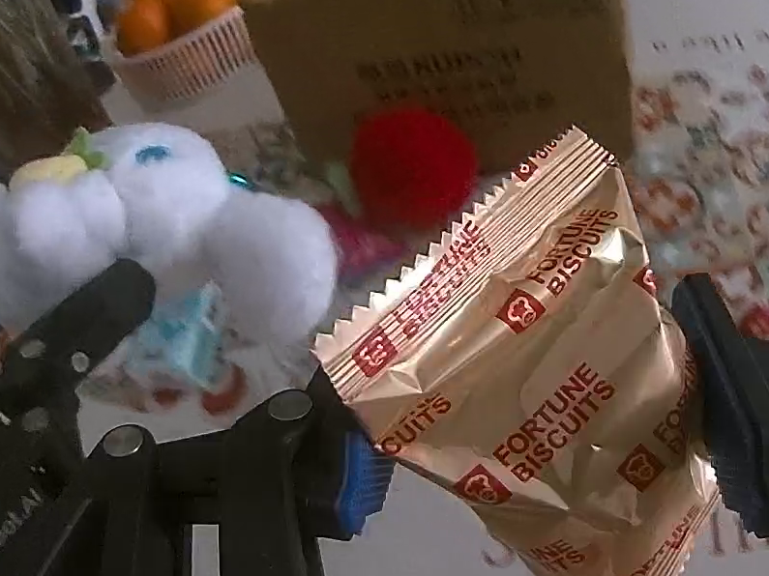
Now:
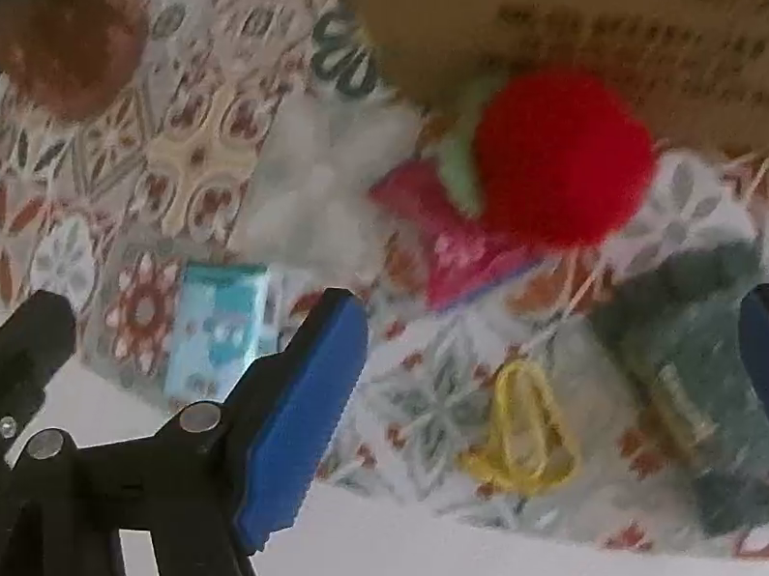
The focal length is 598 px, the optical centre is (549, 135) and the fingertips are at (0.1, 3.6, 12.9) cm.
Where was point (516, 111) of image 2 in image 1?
[372, 129]
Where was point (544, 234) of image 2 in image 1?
[405, 220]
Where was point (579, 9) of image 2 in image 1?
[401, 55]
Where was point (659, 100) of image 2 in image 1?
[477, 123]
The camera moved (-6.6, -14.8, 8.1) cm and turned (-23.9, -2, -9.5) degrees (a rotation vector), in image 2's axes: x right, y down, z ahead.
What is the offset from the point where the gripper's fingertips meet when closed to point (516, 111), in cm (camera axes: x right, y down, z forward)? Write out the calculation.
Match in image 1: (372, 129)
Lens distortion: small
Corrected for the turn = (372, 129) rotated by (23.9, 2, 9.5) degrees = (403, -167)
Parallax in y = -167 - 111 = -278 px
Pixels from centre = -167 - 135 = -302 px
Depth = (focal length · move down - pixels from centre · move ahead) / parallax = (598 · (-14.8) - (-302) · 8.1) / (-278) = (-8850.4 - (-2446.2)) / (-278) = -6404.2 / (-278) = 23.0 cm
Right of the camera = (x - centre x) · depth / focal length = (516 - 549) · 23.0 / 598 = -1.3 cm
Down from the camera = (y - centre y) · depth / focal length = (111 - 135) · 23.0 / 598 = -0.9 cm
From the fingertips = (right, down, depth) - fingertips = (-1.3, -0.9, 23.0) - (0.1, 3.6, 12.9) = (-1.4, -4.5, 10.1) cm
Between the fingers? no
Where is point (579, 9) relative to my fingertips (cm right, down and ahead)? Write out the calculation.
Match in image 1: (401, 55)
Lens distortion: small
Corrected for the turn = (401, 55) rotated by (23.9, 2, 9.5) degrees = (441, -256)
Parallax in y = -256 - 9 = -265 px
Pixels from centre = -256 - 135 = -391 px
Depth = (focal length · move down - pixels from centre · move ahead) / parallax = (598 · (-14.8) - (-391) · 8.1) / (-265) = (-8850.4 - (-3167.1)) / (-265) = -5683.3 / (-265) = 21.4 cm
Right of the camera = (x - centre x) · depth / focal length = (579 - 549) · 21.4 / 598 = 1.1 cm
Down from the camera = (y - centre y) · depth / focal length = (9 - 135) · 21.4 / 598 = -4.5 cm
From the fingertips = (right, down, depth) - fingertips = (1.1, -4.5, 21.4) - (0.1, 3.6, 12.9) = (1.0, -8.1, 8.5) cm
Between the fingers? no
